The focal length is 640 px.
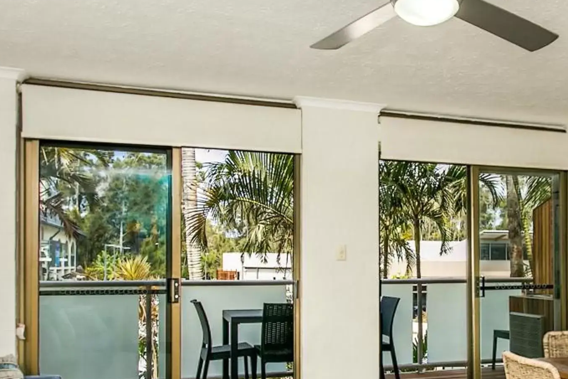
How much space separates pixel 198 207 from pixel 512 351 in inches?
118

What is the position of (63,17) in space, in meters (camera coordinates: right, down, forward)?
(-1.06, -0.84, 3.45)

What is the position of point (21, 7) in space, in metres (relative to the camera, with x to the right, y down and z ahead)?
(-1.22, -0.85, 3.35)

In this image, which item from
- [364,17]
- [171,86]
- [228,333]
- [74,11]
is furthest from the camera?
[228,333]

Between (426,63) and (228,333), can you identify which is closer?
(426,63)

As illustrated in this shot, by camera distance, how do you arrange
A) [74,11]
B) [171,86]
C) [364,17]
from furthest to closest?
1. [171,86]
2. [74,11]
3. [364,17]

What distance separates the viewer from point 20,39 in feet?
12.6

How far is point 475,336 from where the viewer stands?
16.8 ft

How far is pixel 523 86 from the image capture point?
4.28m

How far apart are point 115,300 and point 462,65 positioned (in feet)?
9.48

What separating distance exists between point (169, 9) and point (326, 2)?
0.78 m

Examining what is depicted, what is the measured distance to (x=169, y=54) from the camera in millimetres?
3958

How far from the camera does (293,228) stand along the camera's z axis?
5.04 metres

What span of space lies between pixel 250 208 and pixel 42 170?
1464 millimetres

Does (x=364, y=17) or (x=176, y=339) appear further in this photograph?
(x=176, y=339)

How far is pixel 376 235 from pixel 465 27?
2074mm

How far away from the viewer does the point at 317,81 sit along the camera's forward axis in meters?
4.39

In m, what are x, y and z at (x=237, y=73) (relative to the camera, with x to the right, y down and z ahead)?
(-0.28, -0.74, 4.30)

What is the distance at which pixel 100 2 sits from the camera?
323 centimetres

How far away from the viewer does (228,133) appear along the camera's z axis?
4756 millimetres

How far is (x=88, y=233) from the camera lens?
4.73 metres

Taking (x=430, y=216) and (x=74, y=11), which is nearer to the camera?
(x=74, y=11)

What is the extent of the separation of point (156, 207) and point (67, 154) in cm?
68
